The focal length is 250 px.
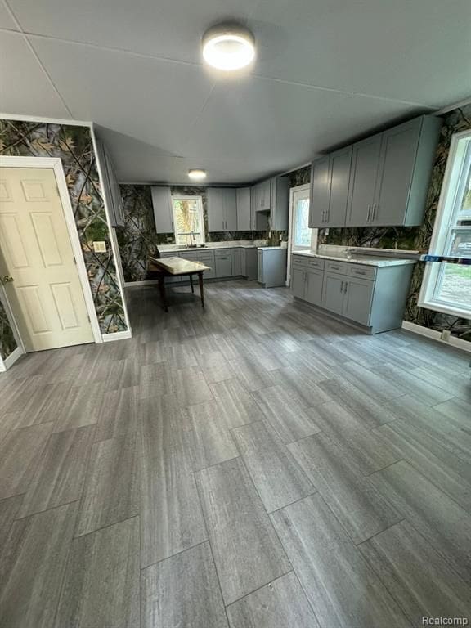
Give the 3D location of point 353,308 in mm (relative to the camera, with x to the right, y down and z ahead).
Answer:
(1634, -74, 3432)

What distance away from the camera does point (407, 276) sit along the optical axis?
10.7 feet

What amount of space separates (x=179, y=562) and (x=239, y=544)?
28 cm

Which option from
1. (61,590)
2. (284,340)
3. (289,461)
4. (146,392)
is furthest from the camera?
(284,340)

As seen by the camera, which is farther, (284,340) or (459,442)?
(284,340)

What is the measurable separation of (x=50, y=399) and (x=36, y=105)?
270cm

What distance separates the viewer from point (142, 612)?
0.96 m

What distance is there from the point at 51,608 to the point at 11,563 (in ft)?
1.07

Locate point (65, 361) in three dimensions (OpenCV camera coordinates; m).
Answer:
(-1.98, 0.56, 2.88)

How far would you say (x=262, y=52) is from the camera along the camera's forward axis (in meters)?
1.68

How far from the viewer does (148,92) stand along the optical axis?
2.13 metres

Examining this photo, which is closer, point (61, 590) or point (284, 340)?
point (61, 590)

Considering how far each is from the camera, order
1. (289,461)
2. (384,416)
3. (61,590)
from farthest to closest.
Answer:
(384,416), (289,461), (61,590)

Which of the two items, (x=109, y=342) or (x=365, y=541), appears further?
(x=109, y=342)

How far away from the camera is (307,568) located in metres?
1.08

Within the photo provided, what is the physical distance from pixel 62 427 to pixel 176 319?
242cm

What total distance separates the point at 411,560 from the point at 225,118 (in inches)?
146

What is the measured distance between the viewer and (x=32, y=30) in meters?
1.44

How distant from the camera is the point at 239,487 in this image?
4.70ft

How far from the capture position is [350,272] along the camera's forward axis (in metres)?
3.41

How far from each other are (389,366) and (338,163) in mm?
2981

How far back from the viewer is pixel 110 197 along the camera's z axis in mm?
3281

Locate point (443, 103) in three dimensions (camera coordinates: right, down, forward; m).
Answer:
(2.10, -2.12, 2.50)
